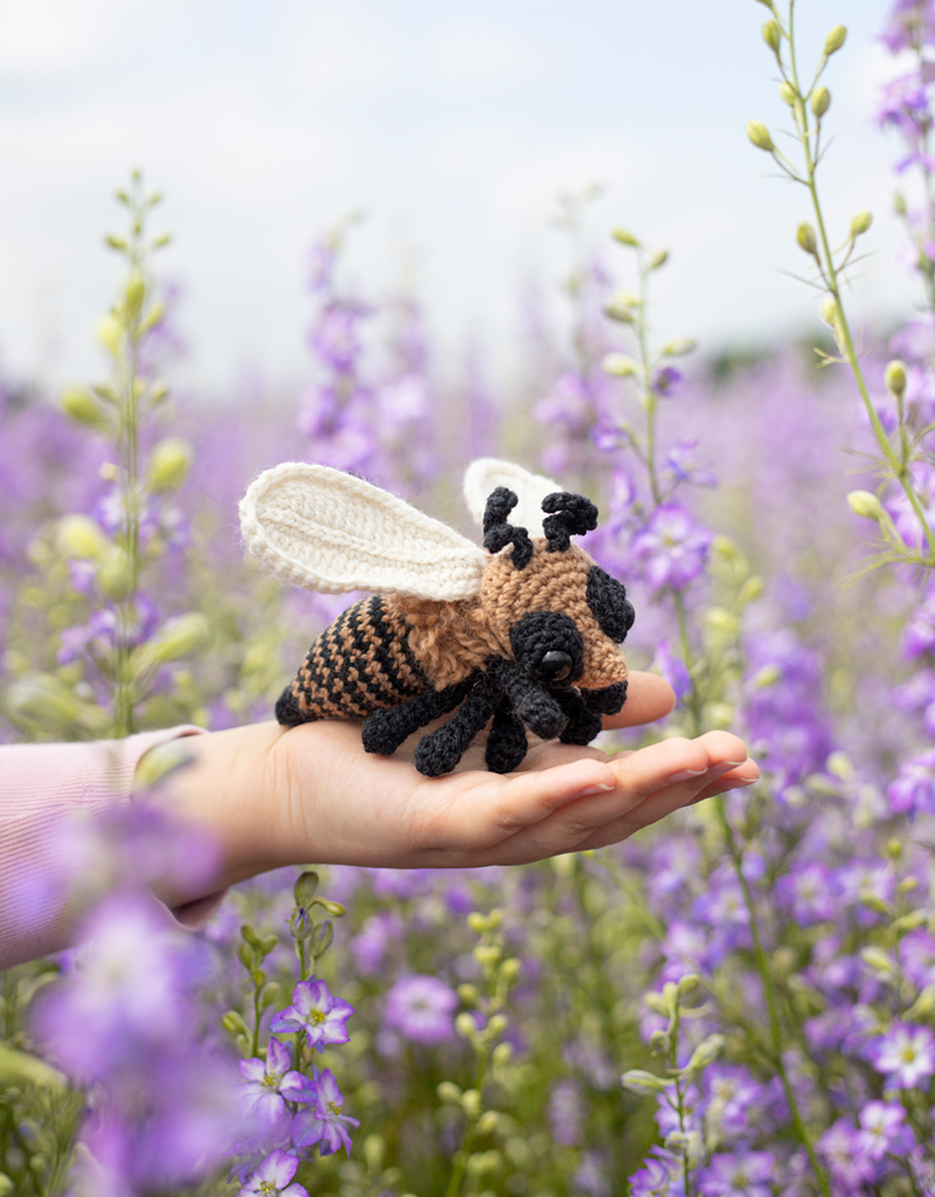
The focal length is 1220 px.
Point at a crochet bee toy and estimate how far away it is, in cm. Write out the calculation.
Position in the image: (445, 613)
Edge pixels: (241, 524), (625, 685)
Apparent size = √((625 − 241)² + (685 − 524)²) = 416 px
Physical size ≈ 13.5 cm
Depth = focal length × physical size ÷ apparent size = 1220 × 13.5 ÷ 416 = 39.6 cm
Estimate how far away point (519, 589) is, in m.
0.384
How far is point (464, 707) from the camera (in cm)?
39.3
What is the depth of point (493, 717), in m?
0.411
